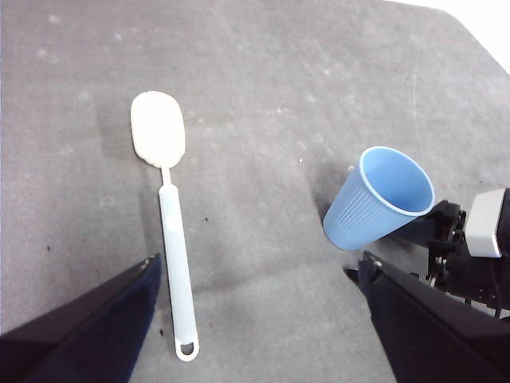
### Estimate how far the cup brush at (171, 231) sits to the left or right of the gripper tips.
left by 8.6 centimeters

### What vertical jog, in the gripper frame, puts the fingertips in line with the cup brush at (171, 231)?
down by 8.6 centimeters

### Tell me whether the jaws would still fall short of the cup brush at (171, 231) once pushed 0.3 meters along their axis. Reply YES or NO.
NO

